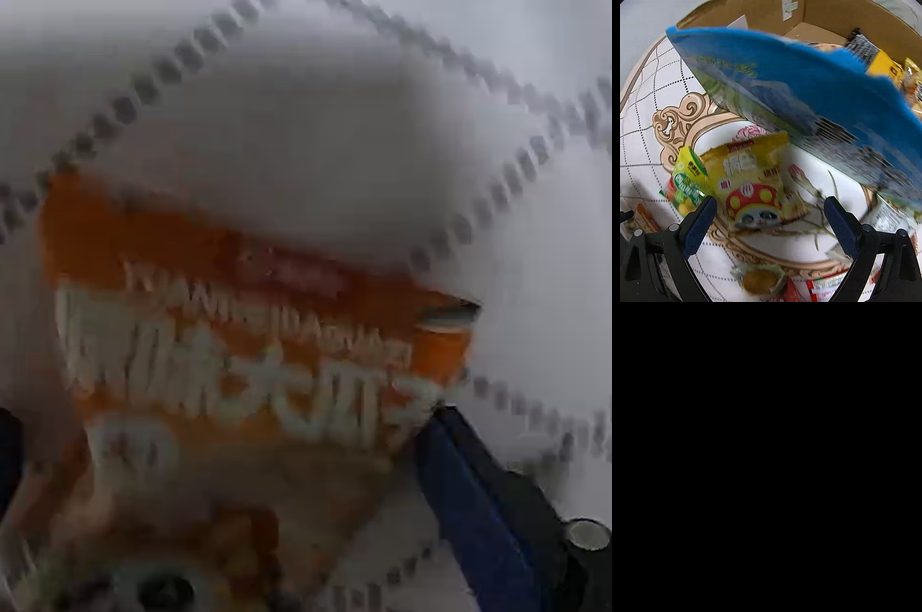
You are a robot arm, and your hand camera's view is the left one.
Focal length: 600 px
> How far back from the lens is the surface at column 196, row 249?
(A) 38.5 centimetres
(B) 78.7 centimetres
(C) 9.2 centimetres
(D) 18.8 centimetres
(C) 9.2 centimetres
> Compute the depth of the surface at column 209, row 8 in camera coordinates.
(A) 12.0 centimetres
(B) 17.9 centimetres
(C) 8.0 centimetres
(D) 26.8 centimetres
(C) 8.0 centimetres
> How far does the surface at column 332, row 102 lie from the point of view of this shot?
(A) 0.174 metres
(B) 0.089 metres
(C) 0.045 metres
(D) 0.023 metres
(B) 0.089 metres
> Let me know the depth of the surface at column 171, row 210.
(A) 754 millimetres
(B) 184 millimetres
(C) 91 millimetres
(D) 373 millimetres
(C) 91 millimetres
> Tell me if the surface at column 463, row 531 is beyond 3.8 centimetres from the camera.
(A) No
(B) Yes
(B) Yes
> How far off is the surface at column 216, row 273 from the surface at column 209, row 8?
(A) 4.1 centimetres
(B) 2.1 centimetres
(A) 4.1 centimetres
